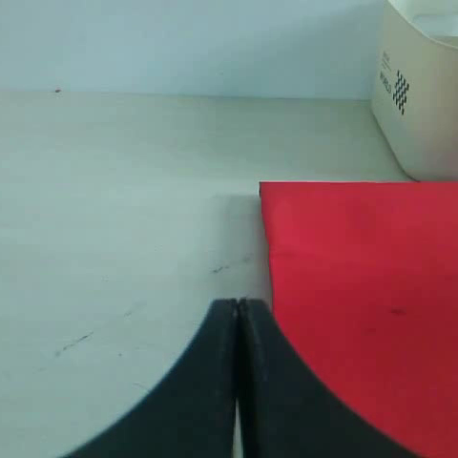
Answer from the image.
Depth-wise, along the approach, the red cloth near column 403, row 304 lies in front of the fingers by 0.193 m.
With the gripper as reference, the red cloth near column 403, row 304 sits to the right.
